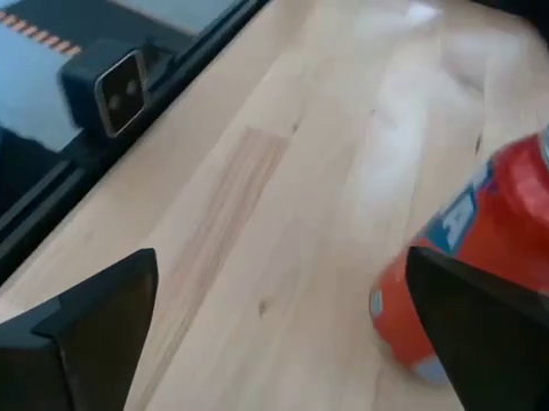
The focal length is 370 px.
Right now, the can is 3 in from the gripper tips.
